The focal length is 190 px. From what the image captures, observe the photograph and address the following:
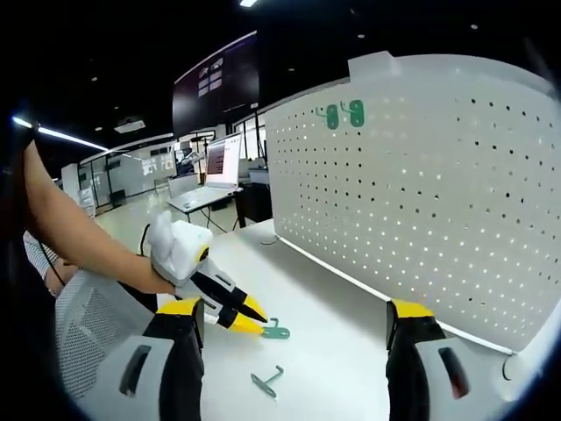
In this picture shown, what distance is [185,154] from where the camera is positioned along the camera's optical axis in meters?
4.53

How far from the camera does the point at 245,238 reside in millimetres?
579

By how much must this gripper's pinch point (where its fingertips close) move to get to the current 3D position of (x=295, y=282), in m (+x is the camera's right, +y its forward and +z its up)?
(-0.003, 0.239, -0.085)

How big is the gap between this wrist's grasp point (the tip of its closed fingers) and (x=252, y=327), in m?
0.14

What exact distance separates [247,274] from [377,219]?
29.9 cm

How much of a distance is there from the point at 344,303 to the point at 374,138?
0.28 meters

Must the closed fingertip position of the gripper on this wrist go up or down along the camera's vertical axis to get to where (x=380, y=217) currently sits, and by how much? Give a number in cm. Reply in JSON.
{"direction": "up", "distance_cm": 5.2}

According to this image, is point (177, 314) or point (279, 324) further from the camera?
point (279, 324)

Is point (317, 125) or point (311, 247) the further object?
point (311, 247)

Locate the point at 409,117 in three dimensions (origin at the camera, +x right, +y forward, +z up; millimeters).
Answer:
(156, 184, 128)

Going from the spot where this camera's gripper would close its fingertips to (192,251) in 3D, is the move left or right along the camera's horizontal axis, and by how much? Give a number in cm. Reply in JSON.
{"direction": "left", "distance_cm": 12.0}

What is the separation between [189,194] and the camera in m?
0.81

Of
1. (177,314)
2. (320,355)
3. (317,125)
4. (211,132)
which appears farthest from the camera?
(211,132)

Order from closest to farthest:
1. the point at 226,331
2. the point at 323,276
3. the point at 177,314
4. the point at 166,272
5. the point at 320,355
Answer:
the point at 177,314 → the point at 166,272 → the point at 320,355 → the point at 226,331 → the point at 323,276

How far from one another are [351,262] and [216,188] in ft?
2.40

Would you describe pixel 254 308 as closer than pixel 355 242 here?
Yes

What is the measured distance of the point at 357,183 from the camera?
28.9cm

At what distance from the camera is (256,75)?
1.611 ft

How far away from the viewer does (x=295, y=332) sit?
0.25 metres

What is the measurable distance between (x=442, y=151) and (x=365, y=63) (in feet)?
10.19

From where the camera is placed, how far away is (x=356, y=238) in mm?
320

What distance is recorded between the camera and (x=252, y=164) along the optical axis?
12.529 feet

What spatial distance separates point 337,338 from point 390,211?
20.9cm

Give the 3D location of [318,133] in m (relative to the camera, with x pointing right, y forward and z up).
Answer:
(0.051, 0.325, 0.154)

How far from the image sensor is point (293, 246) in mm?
510

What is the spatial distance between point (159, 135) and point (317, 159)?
6.58 meters

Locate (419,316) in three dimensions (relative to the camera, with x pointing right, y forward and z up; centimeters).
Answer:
(6.5, 6.7, -5.2)
